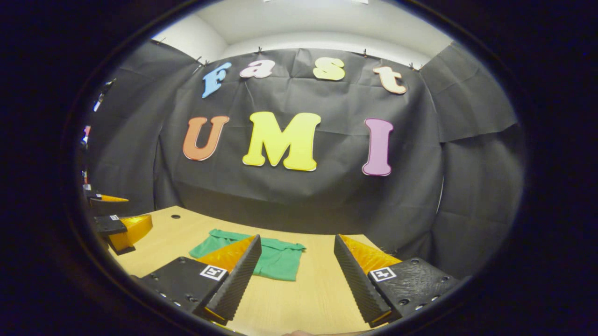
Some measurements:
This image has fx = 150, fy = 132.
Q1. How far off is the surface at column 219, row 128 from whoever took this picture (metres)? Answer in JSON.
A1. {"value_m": 0.714}

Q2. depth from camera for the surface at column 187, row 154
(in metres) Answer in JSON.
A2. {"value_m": 0.696}

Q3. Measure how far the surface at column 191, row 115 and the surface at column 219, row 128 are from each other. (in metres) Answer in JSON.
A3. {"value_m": 0.318}

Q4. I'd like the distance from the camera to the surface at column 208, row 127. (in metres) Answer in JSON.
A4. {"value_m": 0.719}

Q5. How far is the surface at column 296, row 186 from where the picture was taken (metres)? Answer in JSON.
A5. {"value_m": 0.656}

